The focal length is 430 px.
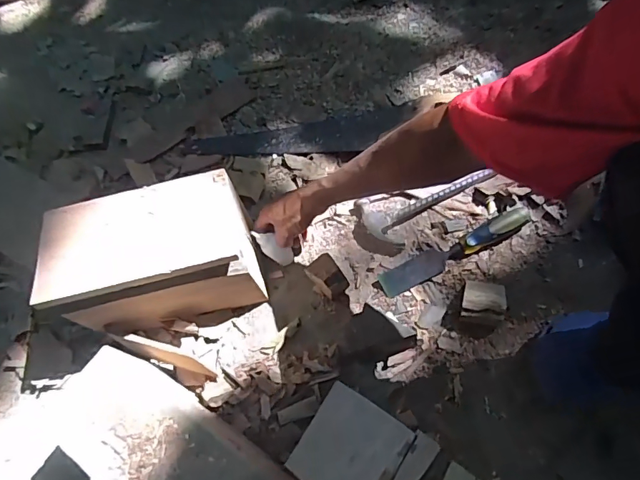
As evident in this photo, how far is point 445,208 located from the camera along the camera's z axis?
2.177ft

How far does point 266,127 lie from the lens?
2.597 ft

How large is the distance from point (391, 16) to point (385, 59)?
13.4cm

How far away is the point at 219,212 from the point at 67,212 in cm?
18.9

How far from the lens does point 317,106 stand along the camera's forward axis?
796mm

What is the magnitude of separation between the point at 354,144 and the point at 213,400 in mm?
443

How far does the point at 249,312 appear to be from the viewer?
65.6 cm

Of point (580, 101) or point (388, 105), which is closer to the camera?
point (580, 101)

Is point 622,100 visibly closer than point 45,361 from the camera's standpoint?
Yes

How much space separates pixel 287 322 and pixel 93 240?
277 mm

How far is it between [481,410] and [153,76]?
0.84m

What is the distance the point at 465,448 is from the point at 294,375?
0.23 m

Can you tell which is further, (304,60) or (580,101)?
(304,60)

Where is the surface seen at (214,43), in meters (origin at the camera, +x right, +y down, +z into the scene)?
(-0.217, -0.409, 0.908)

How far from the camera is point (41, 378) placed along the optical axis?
63.1 cm

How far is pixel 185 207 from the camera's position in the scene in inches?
22.08

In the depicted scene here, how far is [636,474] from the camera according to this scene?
0.48m

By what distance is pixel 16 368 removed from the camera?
651mm

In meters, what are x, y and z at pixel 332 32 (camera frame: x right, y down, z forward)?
(0.028, -0.424, 0.879)

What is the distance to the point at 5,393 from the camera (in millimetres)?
641

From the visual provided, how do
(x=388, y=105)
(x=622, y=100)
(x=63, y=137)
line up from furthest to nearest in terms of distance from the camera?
(x=63, y=137)
(x=388, y=105)
(x=622, y=100)

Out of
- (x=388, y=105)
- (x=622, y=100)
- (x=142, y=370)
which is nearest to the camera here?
(x=622, y=100)

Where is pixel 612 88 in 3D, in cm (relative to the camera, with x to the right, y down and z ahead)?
(17.1, -8.8, 24.3)
